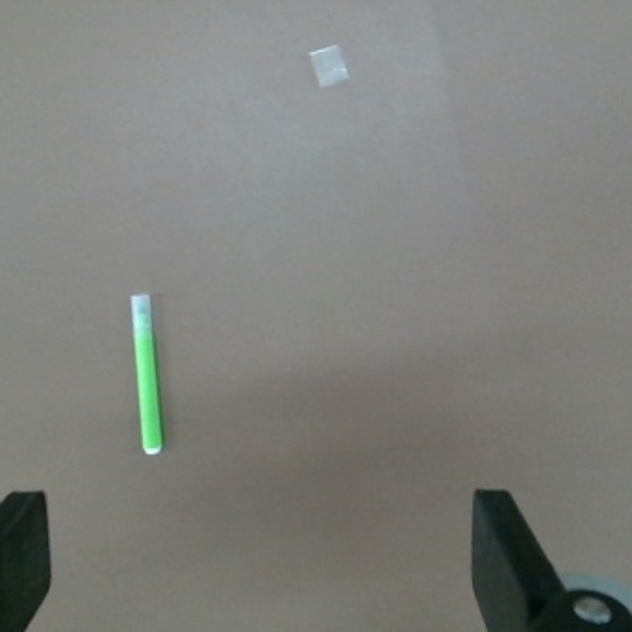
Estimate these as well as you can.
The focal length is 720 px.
Question: Which way is the green pen from the fingertips, left or right, and how far in cm? Reply in plain English.
Answer: About 12.2 cm left.

Question: How far should I advance the hand so its fingertips are level with the green pen in cm? Reply in plain English.
Answer: The green pen is 41.9 cm ahead.

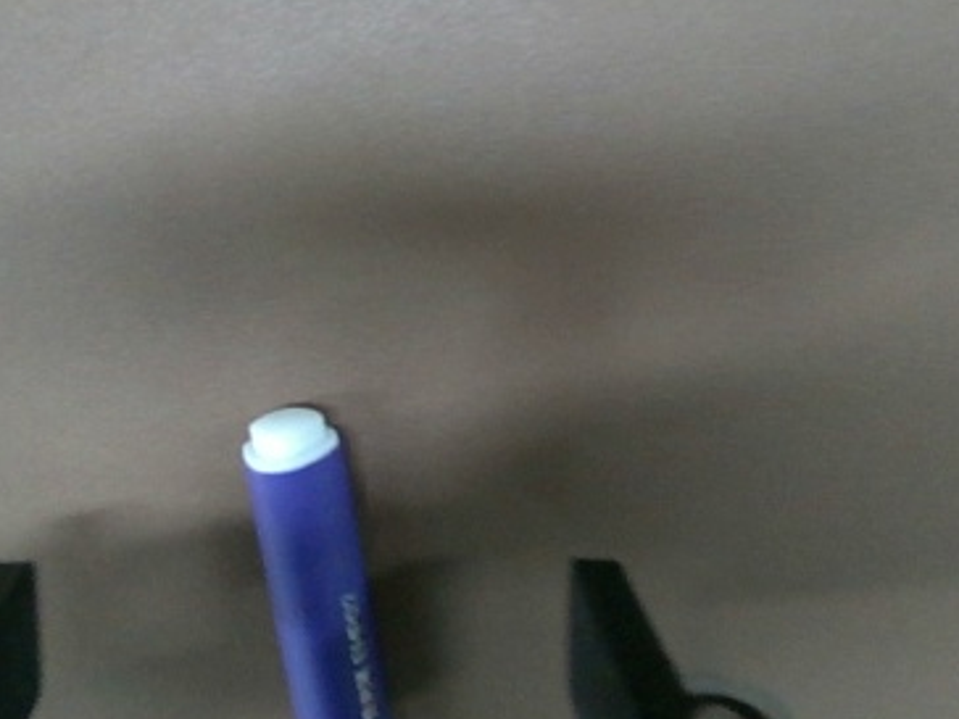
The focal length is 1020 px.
Question: Which way is the purple pen from the fingertips, left or right, and how far in cm? Reply in plain English.
Answer: About 0.3 cm right.

